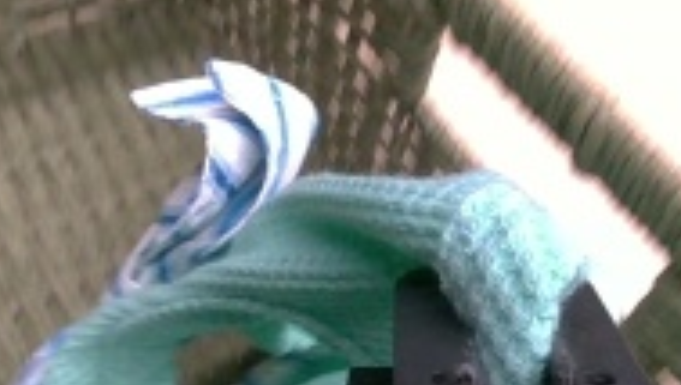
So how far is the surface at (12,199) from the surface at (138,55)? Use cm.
7.8 cm
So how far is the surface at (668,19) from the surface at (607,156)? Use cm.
25.7 cm
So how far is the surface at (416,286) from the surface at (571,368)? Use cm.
3.0 cm
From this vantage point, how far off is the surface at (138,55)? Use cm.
31.6 cm
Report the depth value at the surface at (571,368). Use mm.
78 mm
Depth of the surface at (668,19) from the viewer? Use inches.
14.9 in
